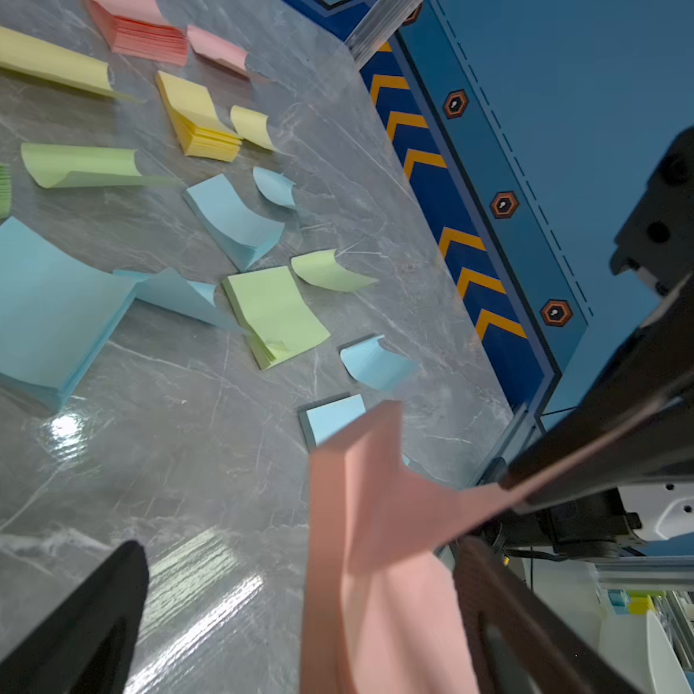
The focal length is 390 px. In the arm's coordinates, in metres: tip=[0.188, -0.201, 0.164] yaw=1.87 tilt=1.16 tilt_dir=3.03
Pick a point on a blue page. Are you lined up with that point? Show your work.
Blue page: pixel (21, 309)
Where the gripper would land if lowered vertically: (95, 571)
Gap right in the image ≈ -0.070 m
Gap up in the image ≈ 0.114 m
Image right, in the arm's axes = (cos(yaw), sin(yaw)) = (cos(1.87), sin(1.87)) = (-0.295, 0.956)
Image up, in the arm's axes = (-sin(yaw), cos(yaw)) = (-0.956, -0.295)
Move = gap right × image right + gap up × image up = -0.070 × (-0.295, 0.956) + 0.114 × (-0.956, -0.295) = (-0.088, -0.101) m
Goal = tip + move = (0.188, -0.201) + (-0.088, -0.101) = (0.100, -0.302) m
Length of the move = √((-0.088)² + (-0.101)²) = 0.134 m
Lined up (within 0.02 m)? 0.134 ≥ 0.02, so no
